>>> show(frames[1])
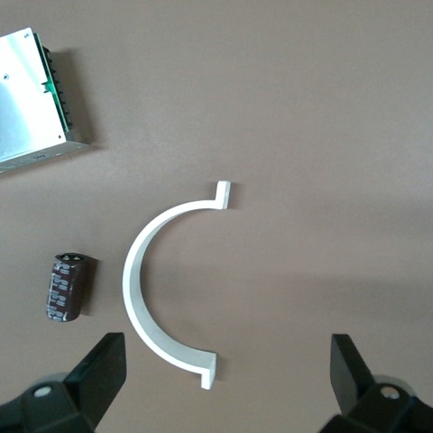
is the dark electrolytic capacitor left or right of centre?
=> left
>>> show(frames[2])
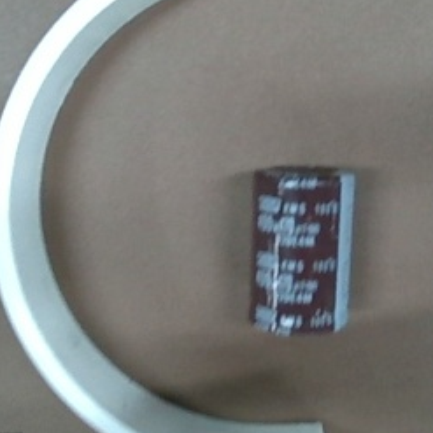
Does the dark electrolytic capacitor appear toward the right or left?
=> right
